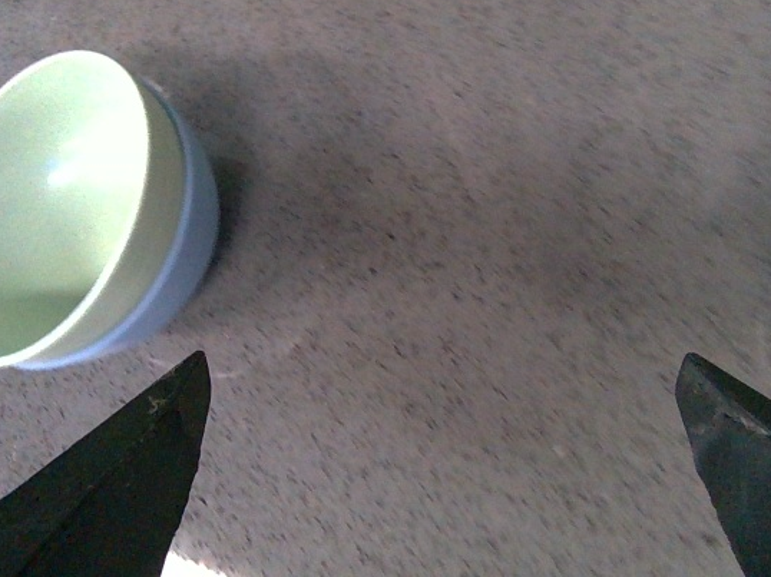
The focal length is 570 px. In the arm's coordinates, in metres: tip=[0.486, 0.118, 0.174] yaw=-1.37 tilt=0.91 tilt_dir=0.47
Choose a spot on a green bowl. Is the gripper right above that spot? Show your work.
Green bowl: at (58, 198)
Where the gripper would land: (516, 410)
Offset right in the image: about -0.220 m
Offset up in the image: about 0.103 m
Image right, in the arm's axes = (cos(yaw), sin(yaw)) = (cos(-1.37), sin(-1.37)) = (0.199, -0.980)
Image up, in the arm's axes = (-sin(yaw), cos(yaw)) = (0.980, 0.199)
Move = offset right * image right + offset up * image up = -0.220 * (0.199, -0.980) + 0.103 * (0.980, 0.199) = (0.057, 0.236) m
New position = tip + move = (0.486, 0.118) + (0.057, 0.236) = (0.543, 0.354) m
Length of the move = sqrt(0.057^2 + 0.236^2) = 0.243 m
Lined up (within 0.02 m)? 0.243 >= 0.02, so no
